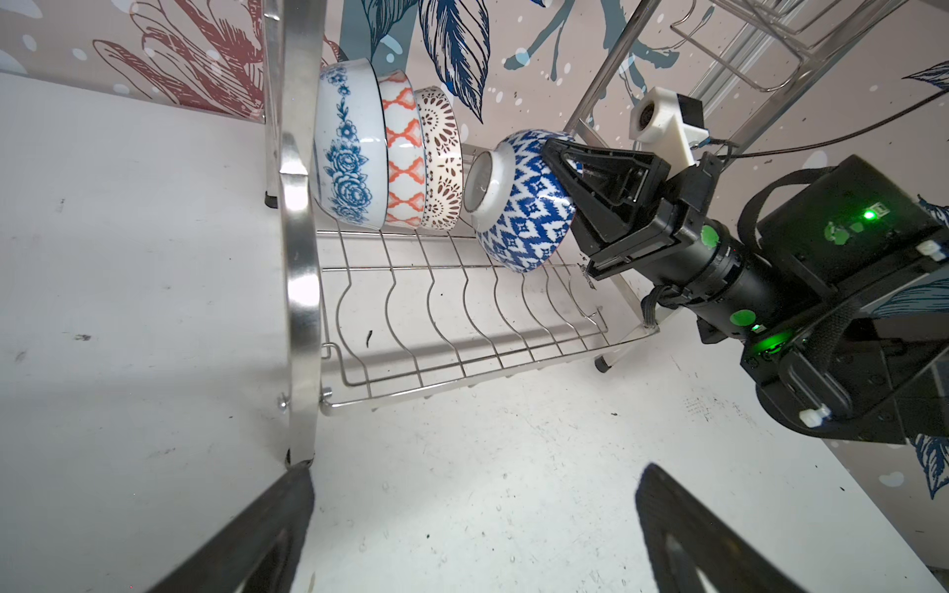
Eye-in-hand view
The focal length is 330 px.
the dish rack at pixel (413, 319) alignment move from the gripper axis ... left by 51 millimeters, down by 75 millimeters
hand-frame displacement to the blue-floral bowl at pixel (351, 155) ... left by 75 millimeters, up by 64 millimeters, forward by 166 millimeters
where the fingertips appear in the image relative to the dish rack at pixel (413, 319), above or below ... below
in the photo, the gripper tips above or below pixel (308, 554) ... above
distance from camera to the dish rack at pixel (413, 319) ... 309 millimeters
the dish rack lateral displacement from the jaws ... left by 51 millimeters
